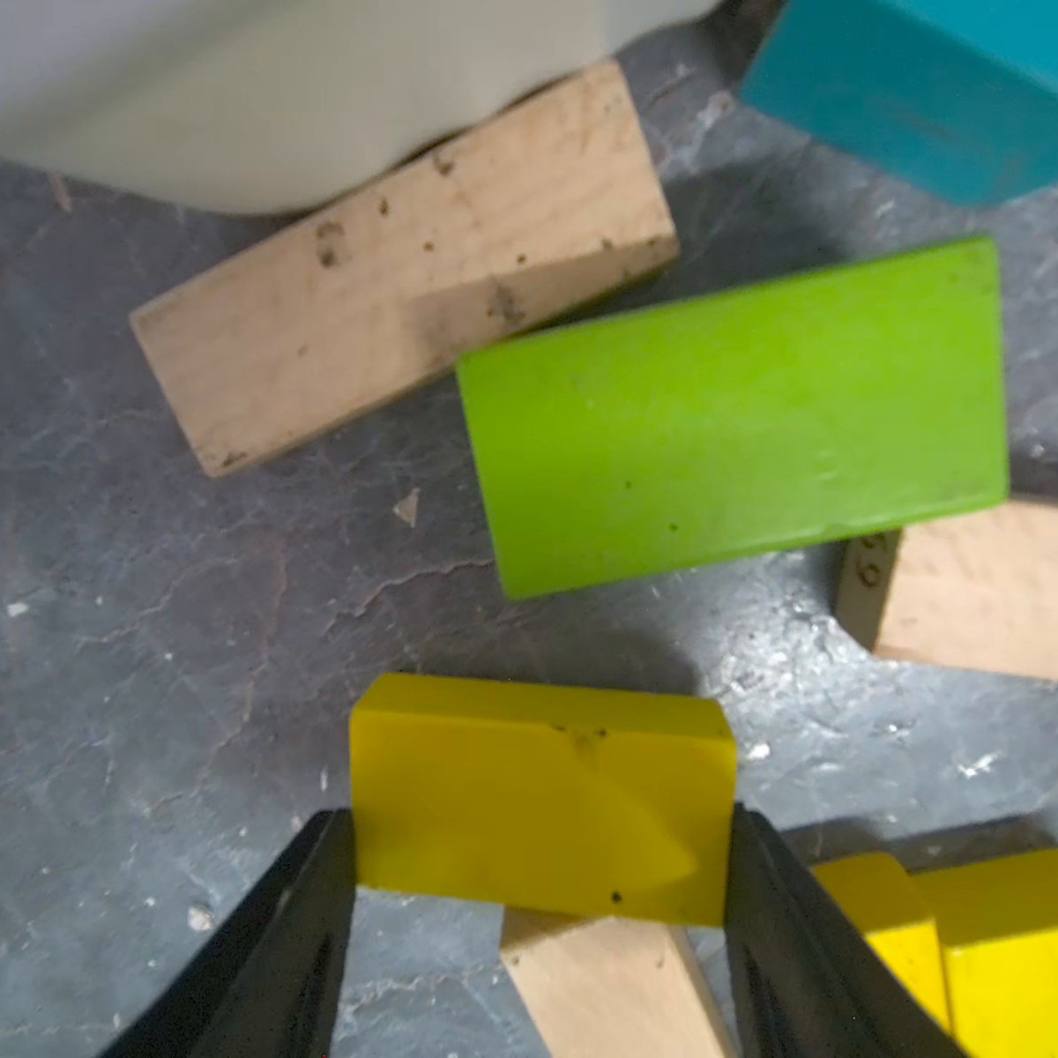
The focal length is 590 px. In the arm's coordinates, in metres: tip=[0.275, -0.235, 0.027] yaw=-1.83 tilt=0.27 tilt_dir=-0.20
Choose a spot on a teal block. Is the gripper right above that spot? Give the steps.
Teal block: pixel (959, 91)
Spot straight below the gripper: (531, 848)
Error right in the image ≈ 0.047 m
Error up in the image ≈ 0.098 m
Image right, in the arm's axes = (cos(yaw), sin(yaw)) = (cos(-1.83), sin(-1.83)) = (-0.256, -0.967)
Image up, in the arm's axes = (-sin(yaw), cos(yaw)) = (0.967, -0.256)
Move = error right × image right + error up × image up = 0.047 × (-0.256, -0.967) + 0.098 × (0.967, -0.256) = (0.083, -0.071) m
New position = tip + move = (0.275, -0.235) + (0.083, -0.071) = (0.358, -0.306) m
Distance to move = √(0.083² + (-0.071)²) = 0.109 m
Lined up (within 0.02 m)? 0.109 ≥ 0.02, so no
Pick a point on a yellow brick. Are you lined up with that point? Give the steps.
Yellow brick: pixel (543, 779)
Spot straight below the gripper: (531, 848)
Error right in the image ≈ 0.002 m
Error up in the image ≈ 0.016 m
Image right, in the arm's axes = (cos(yaw), sin(yaw)) = (cos(-1.83), sin(-1.83)) = (-0.256, -0.967)
Image up, in the arm's axes = (-sin(yaw), cos(yaw)) = (0.967, -0.256)
Move = error right × image right + error up × image up = 0.002 × (-0.256, -0.967) + 0.016 × (0.967, -0.256) = (0.015, -0.006) m
New position = tip + move = (0.275, -0.235) + (0.015, -0.006) = (0.290, -0.241) m
Distance to move = √(0.015² + (-0.006)²) = 0.016 m
Lined up (within 0.02 m)? 0.016 < 0.02, so yes
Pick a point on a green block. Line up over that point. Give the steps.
Green block: pixel (729, 413)
Spot straight below the gripper: (531, 848)
Error right in the image ≈ 0.023 m
Error up in the image ≈ 0.066 m
Image right, in the arm's axes = (cos(yaw), sin(yaw)) = (cos(-1.83), sin(-1.83)) = (-0.256, -0.967)
Image up, in the arm's axes = (-sin(yaw), cos(yaw)) = (0.967, -0.256)
Move = error right × image right + error up × image up = 0.023 × (-0.256, -0.967) + 0.066 × (0.967, -0.256) = (0.058, -0.039) m
New position = tip + move = (0.275, -0.235) + (0.058, -0.039) = (0.333, -0.274) m
Distance to move = √(0.058² + (-0.039)²) = 0.070 m
Lined up before the move (within 0.02 m)? 0.070 ≥ 0.02, so no
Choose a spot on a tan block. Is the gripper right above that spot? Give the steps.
Tan block: pixel (603, 979)
Spot straight below the gripper: (531, 848)
Error right in the image ≈ 0.012 m
Error up in the image ≈ -0.024 m
Image right, in the arm's axes = (cos(yaw), sin(yaw)) = (cos(-1.83), sin(-1.83)) = (-0.256, -0.967)
Image up, in the arm's axes = (-sin(yaw), cos(yaw)) = (0.967, -0.256)
Move = error right × image right + error up × image up = 0.012 × (-0.256, -0.967) + (-0.024) × (0.967, -0.256) = (-0.026, -0.005) m
New position = tip + move = (0.275, -0.235) + (-0.026, -0.005) = (0.249, -0.240) m
Distance to move = √((-0.026)² + (-0.005)²) = 0.026 m
Lined up (within 0.02 m)? 0.026 ≥ 0.02, so no
